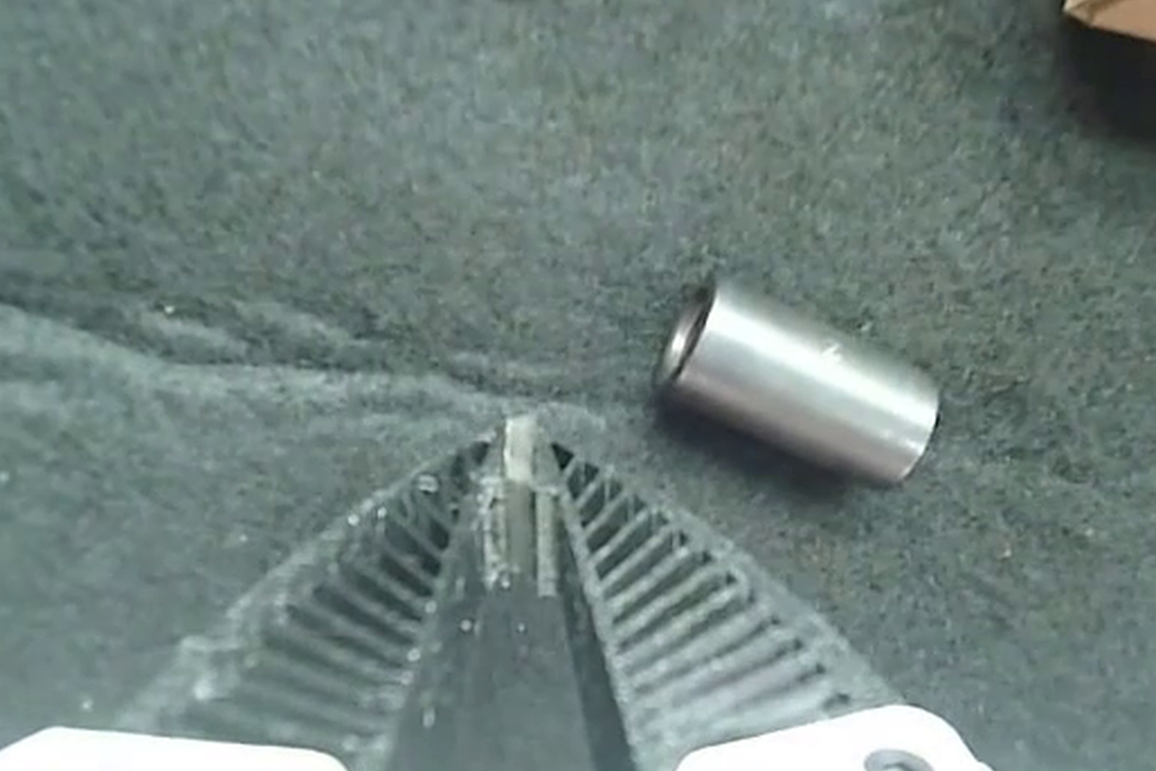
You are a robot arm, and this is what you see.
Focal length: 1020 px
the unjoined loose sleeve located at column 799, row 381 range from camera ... 12.7 cm.
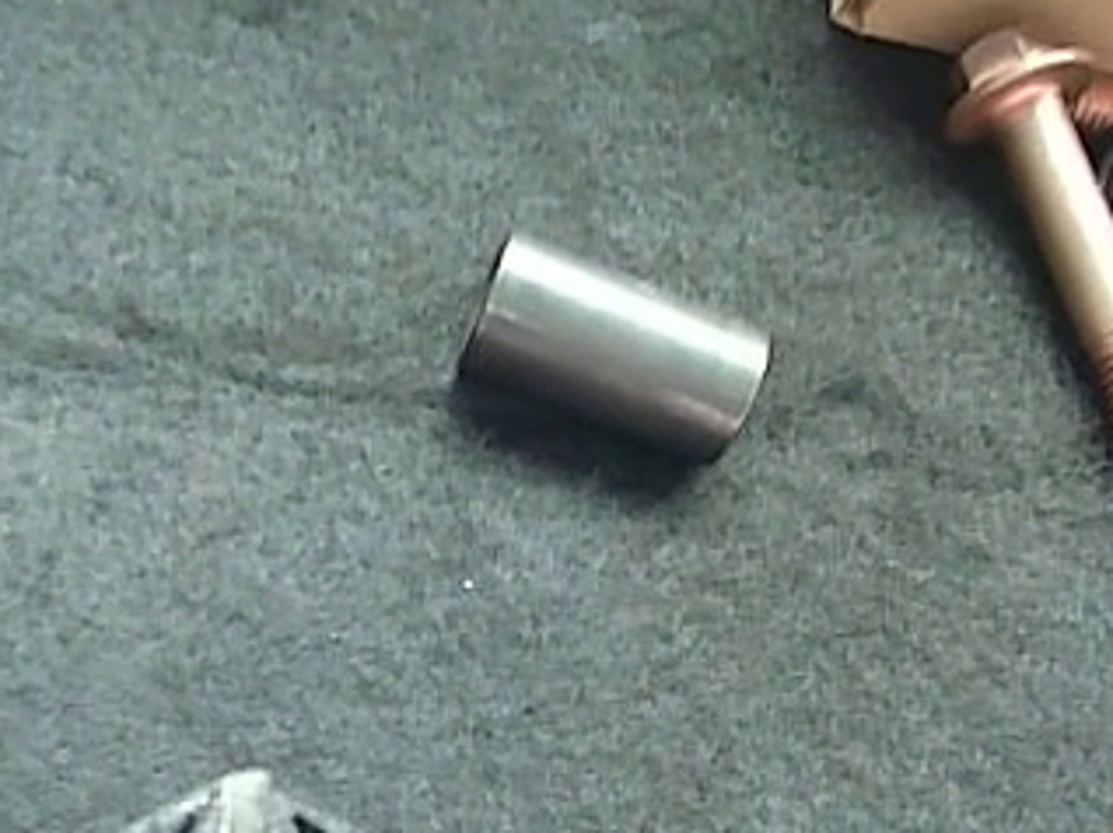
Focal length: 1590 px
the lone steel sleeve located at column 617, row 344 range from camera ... 18.1 cm.
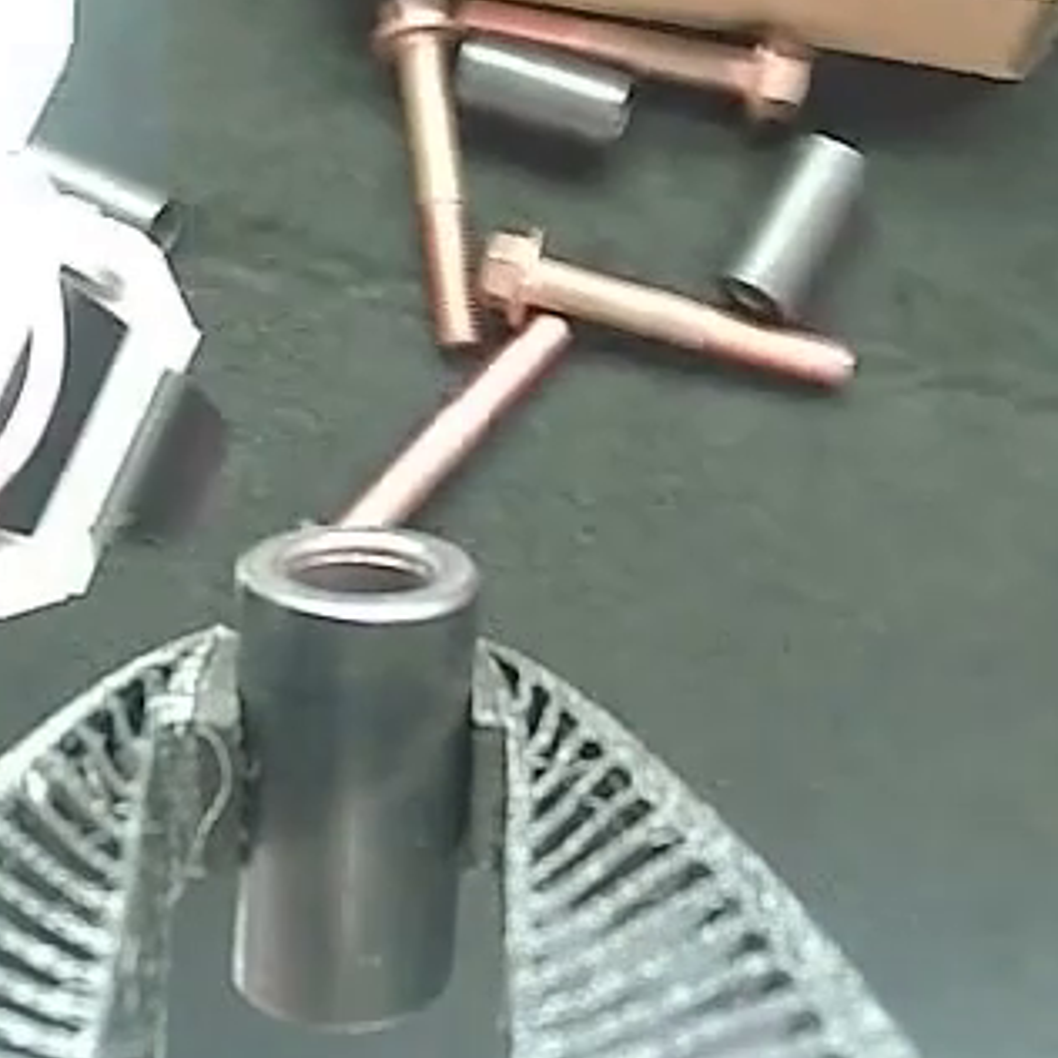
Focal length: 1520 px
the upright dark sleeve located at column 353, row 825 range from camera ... 11.7 cm.
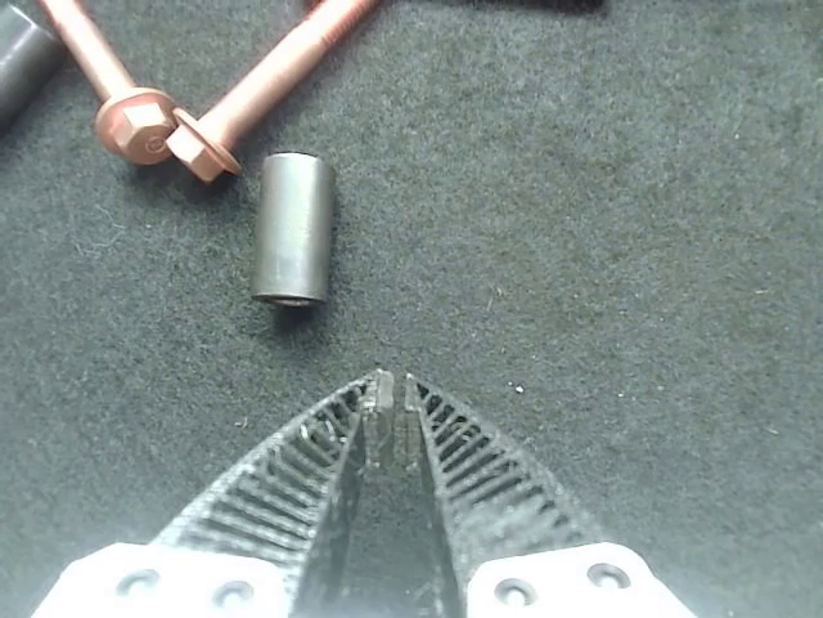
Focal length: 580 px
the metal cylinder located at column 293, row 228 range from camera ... 14.3 cm.
